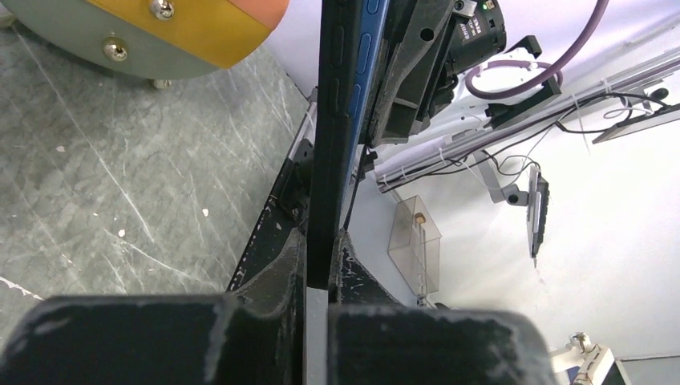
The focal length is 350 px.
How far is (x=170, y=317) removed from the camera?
0.111 ft

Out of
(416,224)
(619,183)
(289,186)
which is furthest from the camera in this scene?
(619,183)

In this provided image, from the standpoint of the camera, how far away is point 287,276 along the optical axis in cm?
9.2

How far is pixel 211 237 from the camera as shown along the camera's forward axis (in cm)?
42.7

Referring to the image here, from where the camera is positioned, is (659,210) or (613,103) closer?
(613,103)

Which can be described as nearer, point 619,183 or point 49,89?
point 49,89

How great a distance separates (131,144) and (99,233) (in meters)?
0.112

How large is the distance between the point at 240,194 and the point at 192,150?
88 mm

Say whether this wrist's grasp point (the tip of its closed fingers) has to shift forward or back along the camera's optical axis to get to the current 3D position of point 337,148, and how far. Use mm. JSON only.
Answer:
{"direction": "back", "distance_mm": 48}

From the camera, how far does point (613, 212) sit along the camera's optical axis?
1.164 metres

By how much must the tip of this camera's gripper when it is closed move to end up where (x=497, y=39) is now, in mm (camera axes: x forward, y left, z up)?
(130, -135, 144)

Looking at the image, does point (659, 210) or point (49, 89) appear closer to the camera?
point (49, 89)

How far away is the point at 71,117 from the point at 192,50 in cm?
13.8

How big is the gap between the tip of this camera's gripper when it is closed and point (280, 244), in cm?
39.1

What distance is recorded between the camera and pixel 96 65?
1.262ft

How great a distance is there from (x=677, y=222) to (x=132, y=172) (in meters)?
1.567

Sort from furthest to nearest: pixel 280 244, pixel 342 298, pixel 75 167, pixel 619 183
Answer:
pixel 619 183 > pixel 280 244 > pixel 75 167 > pixel 342 298

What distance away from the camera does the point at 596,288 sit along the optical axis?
140.7 cm

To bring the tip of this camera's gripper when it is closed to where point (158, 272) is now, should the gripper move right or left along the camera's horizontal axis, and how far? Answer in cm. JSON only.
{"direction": "left", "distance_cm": 18.2}

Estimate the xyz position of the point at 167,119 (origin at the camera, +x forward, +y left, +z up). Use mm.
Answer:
(439, 219, 95)

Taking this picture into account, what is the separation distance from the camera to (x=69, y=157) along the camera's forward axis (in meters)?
0.326

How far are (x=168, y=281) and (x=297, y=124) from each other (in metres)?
0.425

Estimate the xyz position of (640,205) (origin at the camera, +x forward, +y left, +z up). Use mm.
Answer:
(1134, -998, -37)

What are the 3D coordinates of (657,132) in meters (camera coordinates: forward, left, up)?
(0.965, -0.899, 0.174)

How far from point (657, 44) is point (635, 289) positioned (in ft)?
3.569

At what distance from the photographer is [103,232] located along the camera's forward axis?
1.073 ft

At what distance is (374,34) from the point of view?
0.278 feet
